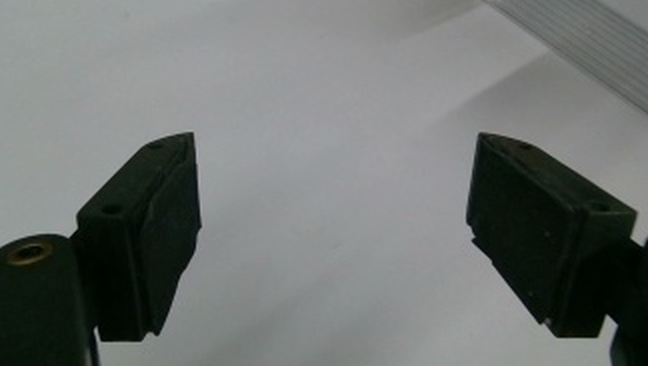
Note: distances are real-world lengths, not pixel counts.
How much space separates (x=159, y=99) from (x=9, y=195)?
8.1 cm

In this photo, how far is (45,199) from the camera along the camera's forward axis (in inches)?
7.12

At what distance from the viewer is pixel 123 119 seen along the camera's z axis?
0.21 meters

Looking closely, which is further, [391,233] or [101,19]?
[101,19]

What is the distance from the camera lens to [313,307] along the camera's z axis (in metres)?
0.18

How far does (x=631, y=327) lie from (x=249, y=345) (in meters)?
0.13

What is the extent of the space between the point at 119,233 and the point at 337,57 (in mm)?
220

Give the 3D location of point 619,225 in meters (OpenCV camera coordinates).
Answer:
(0.050, 0.007, 0.075)

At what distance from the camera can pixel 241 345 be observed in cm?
16.6

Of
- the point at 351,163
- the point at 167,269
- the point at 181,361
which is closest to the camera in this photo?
the point at 167,269

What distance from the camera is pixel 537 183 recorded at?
0.274 feet

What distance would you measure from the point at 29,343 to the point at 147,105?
0.610 feet

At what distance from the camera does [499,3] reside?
13.12 inches

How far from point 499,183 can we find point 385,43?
20.9cm

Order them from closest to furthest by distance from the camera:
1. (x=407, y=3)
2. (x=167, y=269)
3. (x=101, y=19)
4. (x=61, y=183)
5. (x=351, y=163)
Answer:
(x=167, y=269) → (x=61, y=183) → (x=351, y=163) → (x=101, y=19) → (x=407, y=3)

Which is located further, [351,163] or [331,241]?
[351,163]

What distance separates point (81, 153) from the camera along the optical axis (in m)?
0.20

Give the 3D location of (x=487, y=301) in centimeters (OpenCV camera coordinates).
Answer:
(7.2, 5.2, 19.6)

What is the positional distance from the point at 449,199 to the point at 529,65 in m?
0.14

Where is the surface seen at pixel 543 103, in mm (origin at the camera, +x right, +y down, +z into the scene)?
(139, -51, 279)

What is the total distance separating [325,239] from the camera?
0.20 meters

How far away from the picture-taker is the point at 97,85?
21.9 cm
